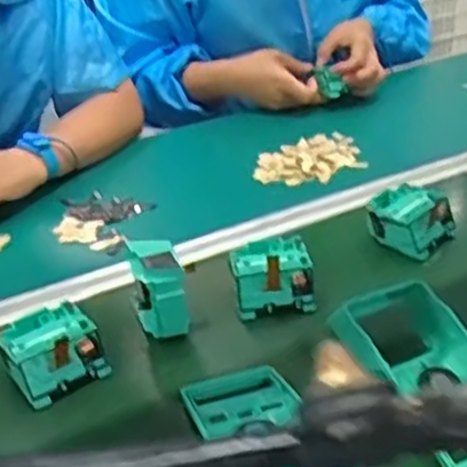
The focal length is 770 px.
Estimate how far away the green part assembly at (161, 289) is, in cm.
70.7
